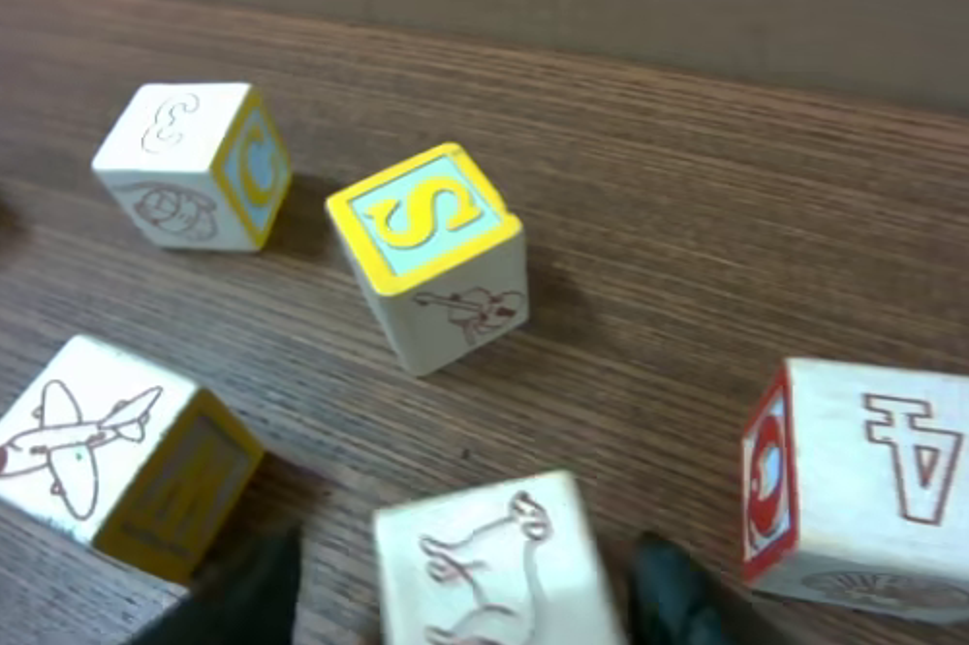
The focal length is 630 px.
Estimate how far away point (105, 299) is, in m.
0.158
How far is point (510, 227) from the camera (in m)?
0.116
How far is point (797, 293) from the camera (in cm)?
13.7
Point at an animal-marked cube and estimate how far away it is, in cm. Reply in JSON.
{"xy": [896, 516], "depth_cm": 8.3}
